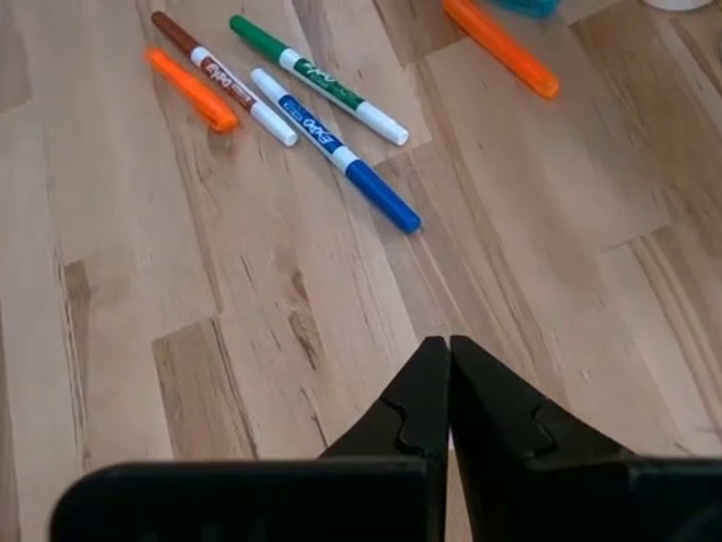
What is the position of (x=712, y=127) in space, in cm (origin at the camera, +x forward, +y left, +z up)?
(21.0, -16.3, 6.7)

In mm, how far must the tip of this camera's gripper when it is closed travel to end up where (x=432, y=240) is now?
131

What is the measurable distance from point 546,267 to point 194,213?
188 mm

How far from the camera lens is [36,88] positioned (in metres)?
0.336

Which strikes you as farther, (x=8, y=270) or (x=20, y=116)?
(x=20, y=116)

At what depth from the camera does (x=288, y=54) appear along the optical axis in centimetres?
27.5

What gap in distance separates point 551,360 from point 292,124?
18.3 cm

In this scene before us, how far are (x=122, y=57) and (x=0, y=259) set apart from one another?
14.3 cm

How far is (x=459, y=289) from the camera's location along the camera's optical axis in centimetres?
22.4

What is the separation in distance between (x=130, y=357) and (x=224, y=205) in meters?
0.093

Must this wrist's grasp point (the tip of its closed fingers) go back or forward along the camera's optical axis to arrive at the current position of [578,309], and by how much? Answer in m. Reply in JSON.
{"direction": "forward", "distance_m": 0.099}

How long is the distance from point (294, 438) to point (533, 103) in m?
0.200

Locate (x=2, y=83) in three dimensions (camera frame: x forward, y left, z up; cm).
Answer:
(34.5, 23.8, 12.5)

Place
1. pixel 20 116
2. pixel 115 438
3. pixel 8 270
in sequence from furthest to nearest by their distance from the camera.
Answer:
pixel 20 116
pixel 8 270
pixel 115 438

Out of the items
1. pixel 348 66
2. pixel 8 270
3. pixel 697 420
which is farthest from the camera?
pixel 8 270

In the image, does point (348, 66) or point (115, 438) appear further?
point (348, 66)

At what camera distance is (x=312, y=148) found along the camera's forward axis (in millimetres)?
266

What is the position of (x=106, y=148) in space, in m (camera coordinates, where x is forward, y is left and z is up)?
(0.305, 0.152, 0.074)

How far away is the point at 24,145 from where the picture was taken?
32.4cm

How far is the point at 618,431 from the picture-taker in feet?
0.624

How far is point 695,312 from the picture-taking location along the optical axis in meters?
0.193

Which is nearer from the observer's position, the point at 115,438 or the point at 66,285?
the point at 115,438

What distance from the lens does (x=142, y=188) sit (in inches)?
11.42

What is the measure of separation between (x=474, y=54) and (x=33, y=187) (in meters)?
0.273

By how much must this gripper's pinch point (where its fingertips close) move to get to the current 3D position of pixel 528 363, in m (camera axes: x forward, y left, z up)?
(0.099, -0.053, -0.022)

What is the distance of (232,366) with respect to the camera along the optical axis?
0.246 m

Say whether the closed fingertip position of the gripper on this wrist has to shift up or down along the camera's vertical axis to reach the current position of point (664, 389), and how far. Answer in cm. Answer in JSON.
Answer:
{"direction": "down", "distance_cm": 3.0}
